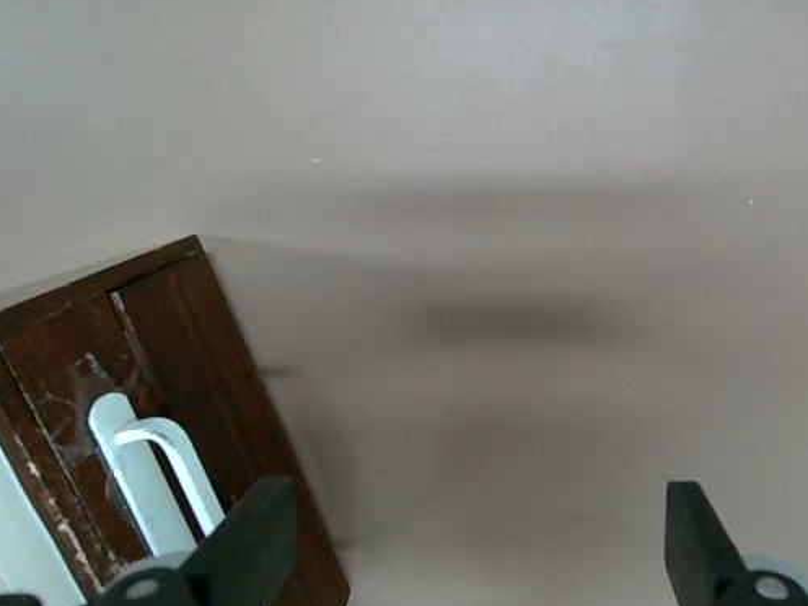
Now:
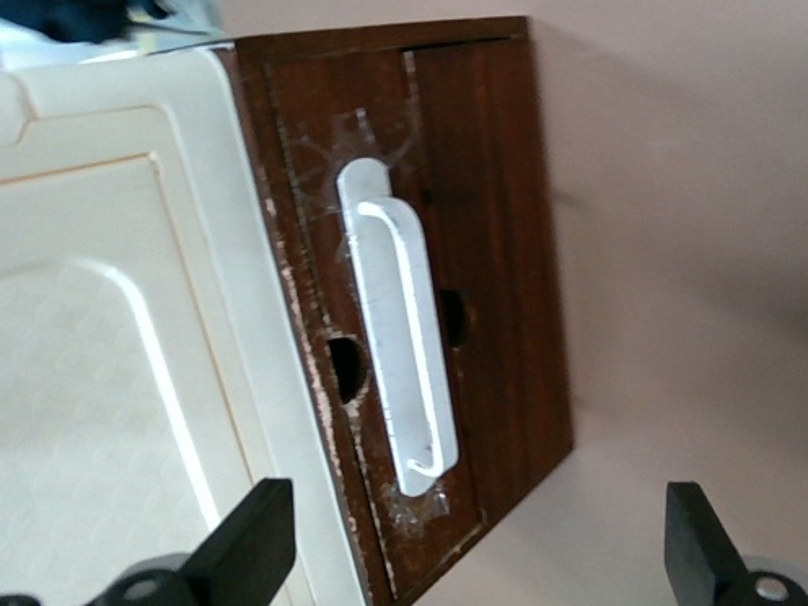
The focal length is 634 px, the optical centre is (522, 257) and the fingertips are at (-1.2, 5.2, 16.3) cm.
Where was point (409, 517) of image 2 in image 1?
out of view
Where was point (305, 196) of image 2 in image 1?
[62, 447]
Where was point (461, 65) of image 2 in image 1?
[160, 290]
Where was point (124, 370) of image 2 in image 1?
out of view
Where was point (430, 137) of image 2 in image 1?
[153, 358]
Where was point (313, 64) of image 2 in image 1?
[38, 328]
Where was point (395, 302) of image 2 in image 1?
[170, 513]
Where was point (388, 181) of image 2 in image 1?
[131, 407]
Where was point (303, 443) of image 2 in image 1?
out of view
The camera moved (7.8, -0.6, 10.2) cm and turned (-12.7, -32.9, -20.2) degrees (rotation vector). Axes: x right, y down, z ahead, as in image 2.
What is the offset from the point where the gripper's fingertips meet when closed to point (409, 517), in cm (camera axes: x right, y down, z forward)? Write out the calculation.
Same point in image 1: out of view, so can't triangulate
Depth: about 39.5 cm
Right of the camera = (x - centre x) * depth / focal length = (409 - 522) * 39.5 / 634 = -7.0 cm
Down from the camera = (y - centre y) * depth / focal length = (517 - 257) * 39.5 / 634 = 16.2 cm
Offset = (right, down, depth) - fingertips = (-7.0, 16.2, 39.5) - (-1.2, 5.2, 16.3) = (-5.8, 11.0, 23.2) cm
If I closed now, would that point be between the fingertips? no
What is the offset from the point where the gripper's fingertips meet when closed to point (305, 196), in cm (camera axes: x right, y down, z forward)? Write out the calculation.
Same point in image 1: (62, 447)
Lens distortion: small
Corrected for the turn = (62, 447) rotated by (12.7, 32.9, 20.2) degrees = (481, 201)
Parallax in x = 481 - 305 = 176 px
Pixels from centre = 481 - 522 = -41 px
Depth = (focal length * move right - pixels from centre * move ahead) / parallax = (634 * 7.8 - (-41) * 10.2) / 176 = (4945.2 - (-418.2)) / 176 = 5363.4 / 176 = 30.5 cm
Right of the camera = (x - centre x) * depth / focal length = (305 - 522) * 30.5 / 634 = -10.4 cm
Down from the camera = (y - centre y) * depth / focal length = (196 - 257) * 30.5 / 634 = -2.9 cm
Offset = (right, down, depth) - fingertips = (-10.4, -2.9, 30.5) - (-1.2, 5.2, 16.3) = (-9.2, -8.1, 14.2) cm
If I closed now, would that point be between the fingertips? no
